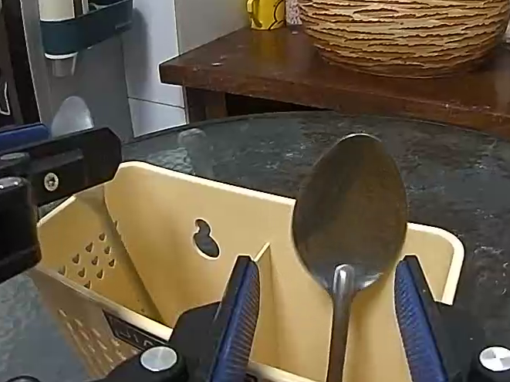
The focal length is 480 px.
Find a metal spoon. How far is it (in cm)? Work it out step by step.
Position in the image: (350, 220)
Edge pixels: (291, 233), (387, 277)
Size in pixels = sqrt((387 - 291)^2 + (277 - 233)^2) = 106 px
Real size: about 3.7 cm
Distance = focal length * real size / size in pixels = 480 * 3.7 / 106 = 16.8 cm
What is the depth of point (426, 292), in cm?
10.0
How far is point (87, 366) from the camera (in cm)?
16.2
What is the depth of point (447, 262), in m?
0.14
